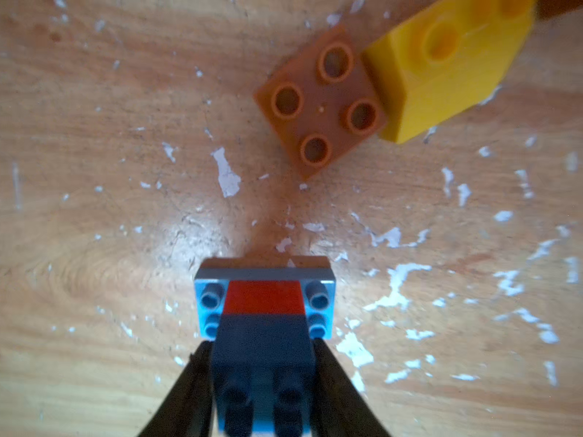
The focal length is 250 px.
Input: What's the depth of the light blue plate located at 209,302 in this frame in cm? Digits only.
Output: 10.6
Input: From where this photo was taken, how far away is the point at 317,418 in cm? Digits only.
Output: 7.8
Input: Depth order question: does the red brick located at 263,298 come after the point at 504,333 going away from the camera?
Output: no
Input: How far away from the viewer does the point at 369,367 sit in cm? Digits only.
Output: 14.6
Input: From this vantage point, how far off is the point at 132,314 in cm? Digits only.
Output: 12.1
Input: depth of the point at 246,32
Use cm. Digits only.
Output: 8.3
